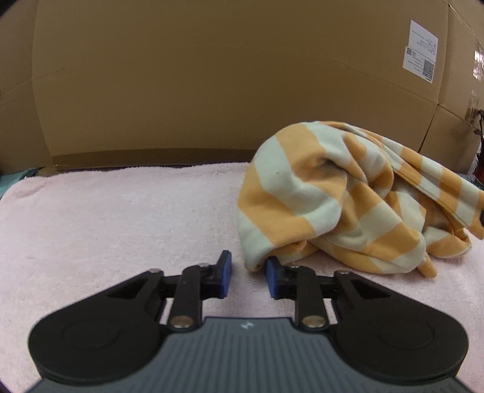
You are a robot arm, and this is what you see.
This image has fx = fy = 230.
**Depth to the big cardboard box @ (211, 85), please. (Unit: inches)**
Around 8.9 inches

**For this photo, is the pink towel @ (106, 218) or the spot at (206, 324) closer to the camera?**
The spot at (206, 324)

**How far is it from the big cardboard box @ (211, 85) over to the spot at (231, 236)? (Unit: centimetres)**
Around 16.7 centimetres

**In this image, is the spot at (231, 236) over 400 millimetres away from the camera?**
No

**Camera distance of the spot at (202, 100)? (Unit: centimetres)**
Around 23.8 centimetres

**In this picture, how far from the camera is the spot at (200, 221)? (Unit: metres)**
Around 0.195 metres

